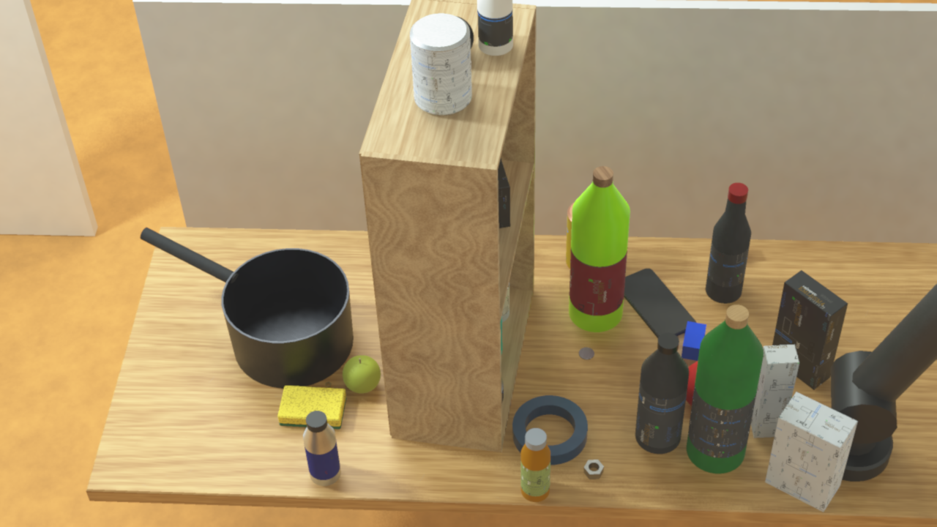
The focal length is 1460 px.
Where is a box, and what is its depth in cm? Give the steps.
Position in the image: (774, 388)
Edges: (757, 388), (792, 394)
Size in pixels = √((792 - 757)² + (394 - 388)²) = 36 px
Actual size ≈ 5.4 cm
Depth = focal length · actual size / size in pixels = 1460 · 5.4 / 36 = 219.0 cm
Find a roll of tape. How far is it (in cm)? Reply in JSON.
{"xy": [557, 409], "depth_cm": 224.3}
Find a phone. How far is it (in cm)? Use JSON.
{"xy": [656, 303], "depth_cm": 239.6}
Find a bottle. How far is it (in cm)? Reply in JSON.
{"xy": [321, 449], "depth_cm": 211.1}
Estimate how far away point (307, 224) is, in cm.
276.0
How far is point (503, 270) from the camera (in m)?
2.063
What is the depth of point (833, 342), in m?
2.213
